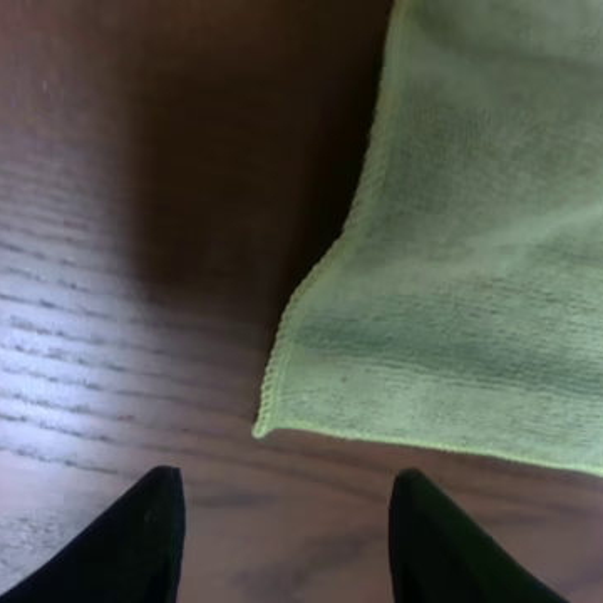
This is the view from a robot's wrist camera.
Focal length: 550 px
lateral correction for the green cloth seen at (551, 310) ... Right
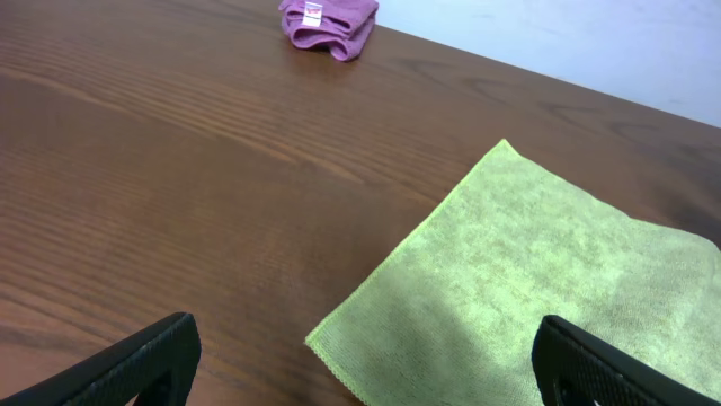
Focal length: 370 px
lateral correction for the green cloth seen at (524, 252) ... Right
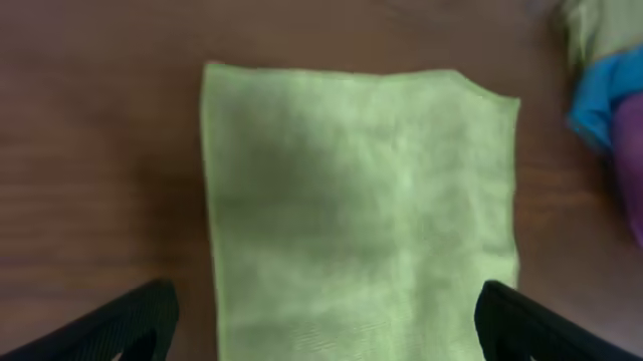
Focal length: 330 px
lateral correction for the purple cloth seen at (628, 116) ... Right
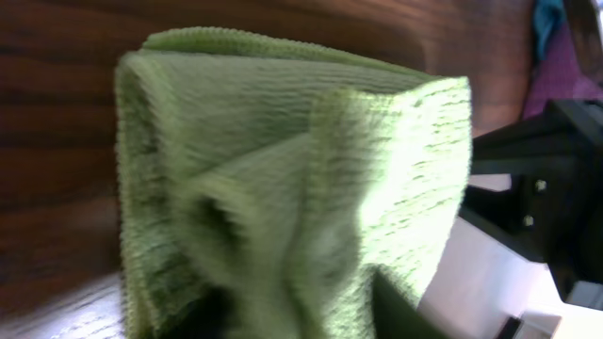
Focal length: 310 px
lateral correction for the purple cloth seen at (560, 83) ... Right
